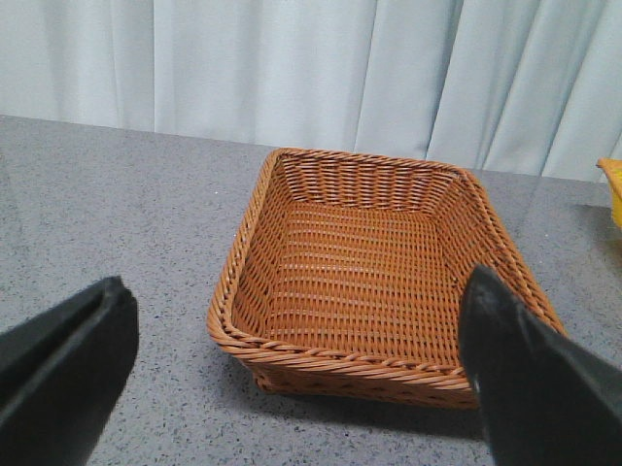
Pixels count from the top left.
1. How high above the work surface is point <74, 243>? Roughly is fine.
About 0 millimeters.
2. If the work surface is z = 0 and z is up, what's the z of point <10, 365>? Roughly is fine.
About 225 millimeters.
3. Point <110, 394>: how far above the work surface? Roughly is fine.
About 202 millimeters.
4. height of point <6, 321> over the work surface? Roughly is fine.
About 0 millimeters.
